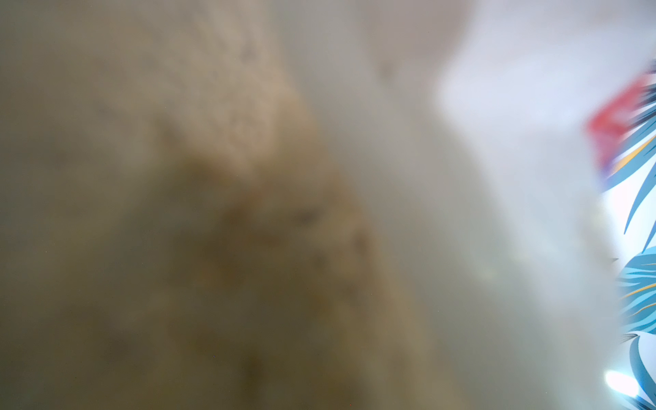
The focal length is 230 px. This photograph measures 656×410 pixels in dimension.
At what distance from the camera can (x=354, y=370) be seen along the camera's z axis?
0.088 metres

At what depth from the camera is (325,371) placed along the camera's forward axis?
0.270ft

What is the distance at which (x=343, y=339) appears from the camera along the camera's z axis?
9.3 cm

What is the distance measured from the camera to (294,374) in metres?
0.077
